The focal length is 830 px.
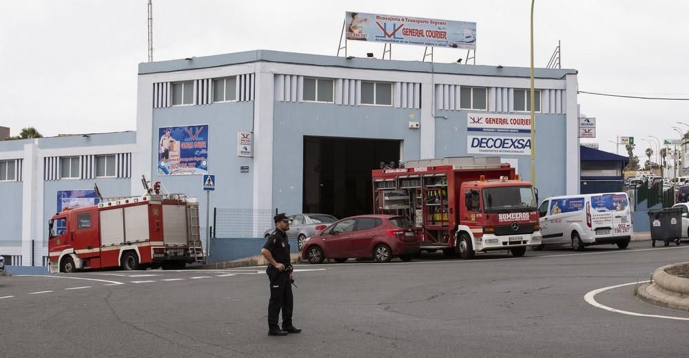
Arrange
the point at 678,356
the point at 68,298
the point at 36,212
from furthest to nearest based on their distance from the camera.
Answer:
the point at 36,212 > the point at 68,298 > the point at 678,356

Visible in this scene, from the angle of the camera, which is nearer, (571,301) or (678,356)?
(678,356)

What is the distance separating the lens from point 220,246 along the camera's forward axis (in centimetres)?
3191

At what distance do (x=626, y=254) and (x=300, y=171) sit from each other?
15.8 meters

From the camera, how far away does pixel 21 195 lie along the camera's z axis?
1810 inches

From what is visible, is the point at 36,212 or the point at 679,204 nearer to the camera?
the point at 679,204

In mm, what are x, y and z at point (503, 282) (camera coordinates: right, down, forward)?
(3306, 2158, 17188)

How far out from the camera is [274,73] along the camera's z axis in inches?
1423

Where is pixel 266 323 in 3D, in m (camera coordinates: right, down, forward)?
(-1.09, 2.01, 11.52)

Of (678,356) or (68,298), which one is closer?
(678,356)

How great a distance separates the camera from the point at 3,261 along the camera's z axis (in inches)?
1009

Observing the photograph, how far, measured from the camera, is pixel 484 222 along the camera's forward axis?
24.7 meters

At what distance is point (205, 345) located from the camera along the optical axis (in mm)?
9383

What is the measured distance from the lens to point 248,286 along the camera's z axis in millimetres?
17797

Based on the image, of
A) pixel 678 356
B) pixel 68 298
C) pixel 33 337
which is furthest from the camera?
pixel 68 298

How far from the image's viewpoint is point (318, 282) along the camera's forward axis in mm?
18359

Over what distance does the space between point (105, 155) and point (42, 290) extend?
25.1m

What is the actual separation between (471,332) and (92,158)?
120 feet

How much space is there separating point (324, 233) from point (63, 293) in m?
10.5

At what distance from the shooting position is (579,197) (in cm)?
2756

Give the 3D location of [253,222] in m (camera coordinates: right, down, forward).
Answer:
(-3.78, 1.81, 34.16)

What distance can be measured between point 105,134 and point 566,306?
34.0 metres

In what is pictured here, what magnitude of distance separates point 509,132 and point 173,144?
51.6 feet
